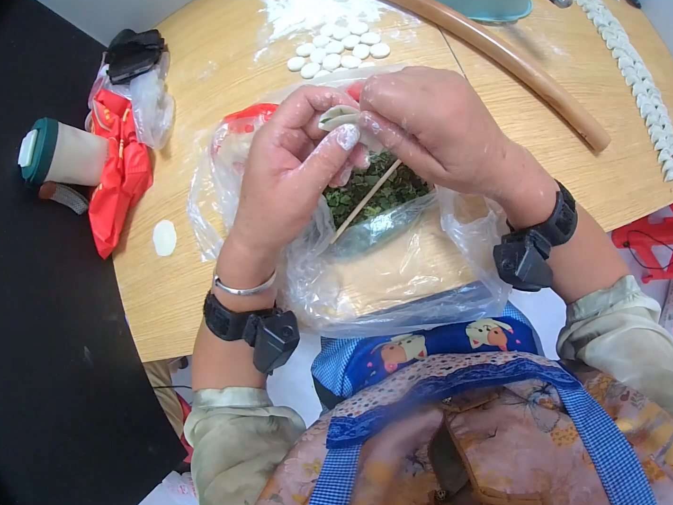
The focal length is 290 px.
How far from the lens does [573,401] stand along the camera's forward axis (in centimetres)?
14.4

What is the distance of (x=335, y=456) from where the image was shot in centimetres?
19.3

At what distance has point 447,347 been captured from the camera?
1.125ft

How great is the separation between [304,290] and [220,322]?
0.09m

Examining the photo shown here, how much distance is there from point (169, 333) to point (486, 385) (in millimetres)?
397

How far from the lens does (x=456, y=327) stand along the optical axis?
0.37 meters

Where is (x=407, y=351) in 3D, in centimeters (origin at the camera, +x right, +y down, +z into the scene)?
(9.0, 13.1, 35.9)

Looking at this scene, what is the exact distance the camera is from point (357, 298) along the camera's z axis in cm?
29.9

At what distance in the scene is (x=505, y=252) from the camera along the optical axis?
0.20 metres

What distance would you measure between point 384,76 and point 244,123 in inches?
5.67

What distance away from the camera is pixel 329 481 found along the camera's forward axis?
16.9cm

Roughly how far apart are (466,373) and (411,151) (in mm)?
179

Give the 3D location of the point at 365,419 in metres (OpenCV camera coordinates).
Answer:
(0.021, 0.149, 0.229)

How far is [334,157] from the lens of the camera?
17.7 cm

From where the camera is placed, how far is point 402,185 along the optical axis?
0.894ft

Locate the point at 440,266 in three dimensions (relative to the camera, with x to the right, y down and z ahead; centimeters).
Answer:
(10.2, 1.4, 27.6)

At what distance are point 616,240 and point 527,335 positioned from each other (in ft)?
3.45
